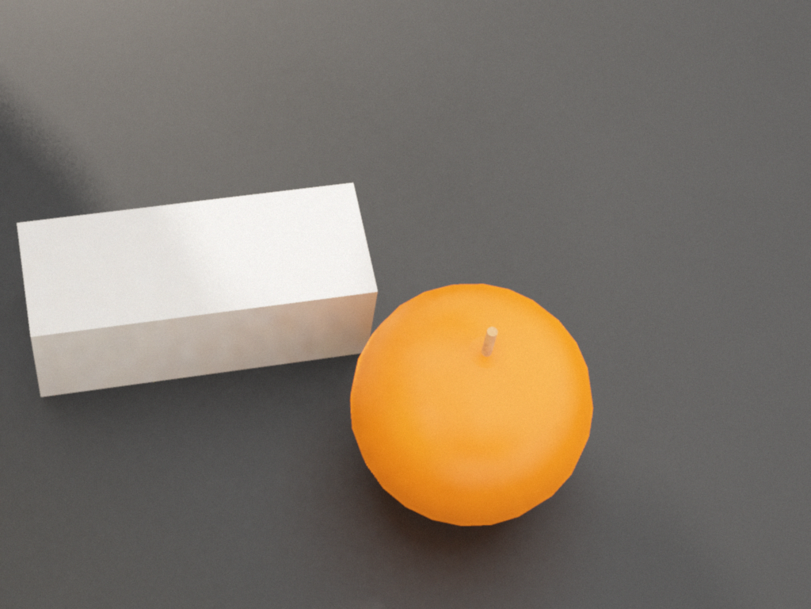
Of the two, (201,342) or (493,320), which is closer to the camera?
(493,320)

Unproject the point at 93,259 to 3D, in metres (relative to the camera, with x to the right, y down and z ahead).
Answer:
(-0.078, -0.011, 0.459)

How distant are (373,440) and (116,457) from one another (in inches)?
2.87

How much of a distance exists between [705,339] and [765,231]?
1.64 inches

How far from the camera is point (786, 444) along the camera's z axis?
490 mm

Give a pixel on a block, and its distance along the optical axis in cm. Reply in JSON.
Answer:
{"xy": [196, 288], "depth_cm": 45.7}

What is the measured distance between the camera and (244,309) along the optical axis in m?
0.456

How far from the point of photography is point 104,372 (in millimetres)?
470

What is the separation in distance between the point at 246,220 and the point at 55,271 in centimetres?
5.0

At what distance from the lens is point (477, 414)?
1.399 feet

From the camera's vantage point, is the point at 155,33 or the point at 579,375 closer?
the point at 579,375

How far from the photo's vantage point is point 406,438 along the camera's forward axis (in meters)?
0.431

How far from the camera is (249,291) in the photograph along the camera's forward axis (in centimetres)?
45.9

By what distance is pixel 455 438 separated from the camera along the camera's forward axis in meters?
0.427

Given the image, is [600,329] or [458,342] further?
[600,329]

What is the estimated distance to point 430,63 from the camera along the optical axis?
0.540m

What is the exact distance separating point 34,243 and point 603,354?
155 millimetres

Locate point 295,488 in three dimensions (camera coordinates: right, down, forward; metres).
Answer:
(-0.028, 0.047, 0.469)
